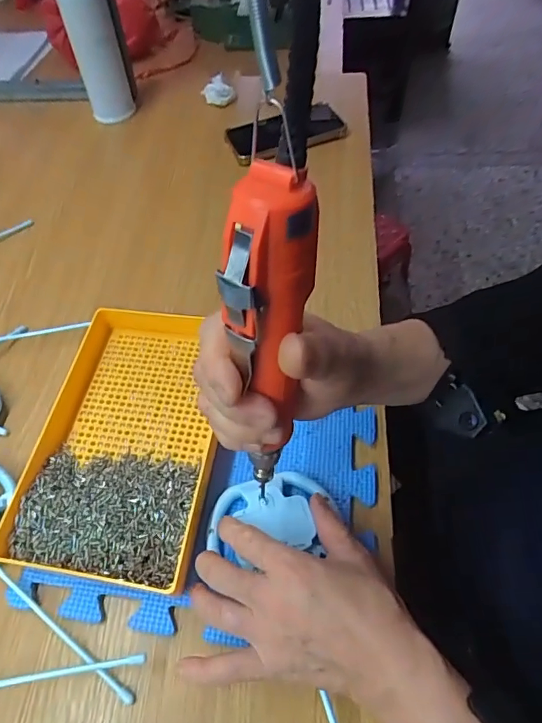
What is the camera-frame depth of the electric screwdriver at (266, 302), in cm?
23.5
